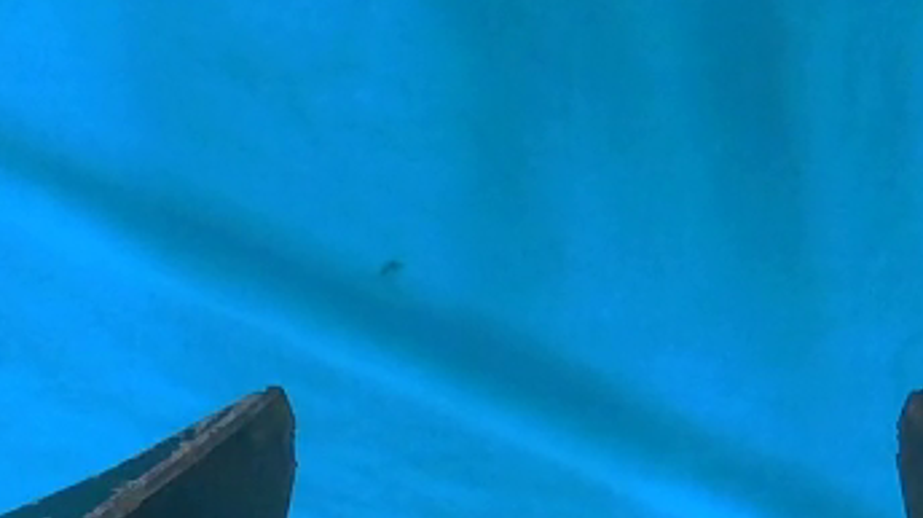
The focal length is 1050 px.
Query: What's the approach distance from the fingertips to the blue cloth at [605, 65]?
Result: About 4.4 in.
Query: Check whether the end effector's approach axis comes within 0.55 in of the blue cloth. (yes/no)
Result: No.
